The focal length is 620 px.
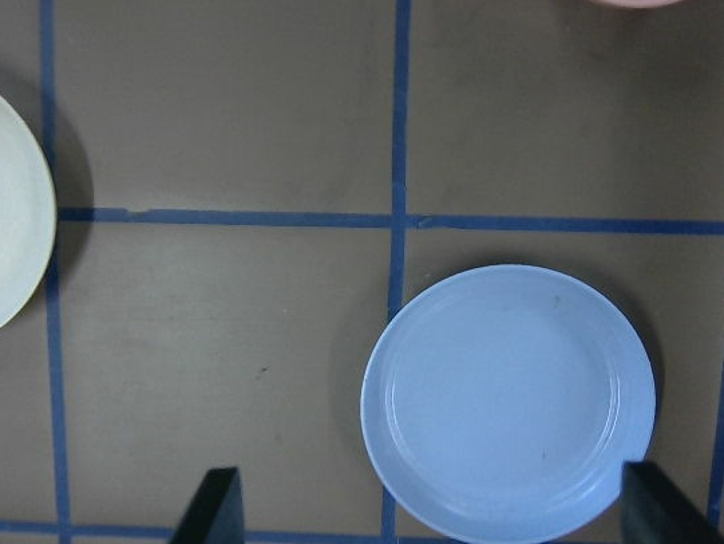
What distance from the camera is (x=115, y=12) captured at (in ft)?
1.40

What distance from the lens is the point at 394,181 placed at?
43.2 centimetres

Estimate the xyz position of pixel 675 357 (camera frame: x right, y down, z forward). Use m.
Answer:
(0.223, 0.061, 0.438)

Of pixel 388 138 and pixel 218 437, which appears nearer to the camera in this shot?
pixel 388 138

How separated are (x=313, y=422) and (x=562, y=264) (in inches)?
8.39

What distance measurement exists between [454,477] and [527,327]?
4.85 inches

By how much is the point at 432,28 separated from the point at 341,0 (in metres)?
0.06

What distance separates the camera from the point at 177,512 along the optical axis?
0.48 metres

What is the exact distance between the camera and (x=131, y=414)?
47.0cm

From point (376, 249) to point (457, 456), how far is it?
0.16m

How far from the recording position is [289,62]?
1.391 ft

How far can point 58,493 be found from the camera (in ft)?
1.59

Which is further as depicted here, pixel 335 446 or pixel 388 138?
pixel 335 446

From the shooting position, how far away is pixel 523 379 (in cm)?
44.5

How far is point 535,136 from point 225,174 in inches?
8.54

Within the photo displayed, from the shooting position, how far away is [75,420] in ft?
1.55

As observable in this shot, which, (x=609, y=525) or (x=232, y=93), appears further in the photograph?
(x=609, y=525)

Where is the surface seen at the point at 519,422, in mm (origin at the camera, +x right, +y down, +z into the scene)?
(114, 109, 450)

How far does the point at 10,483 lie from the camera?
19.07 inches

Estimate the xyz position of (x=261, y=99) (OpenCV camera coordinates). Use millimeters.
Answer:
(-69, -119, 429)

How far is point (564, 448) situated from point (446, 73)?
27.9cm
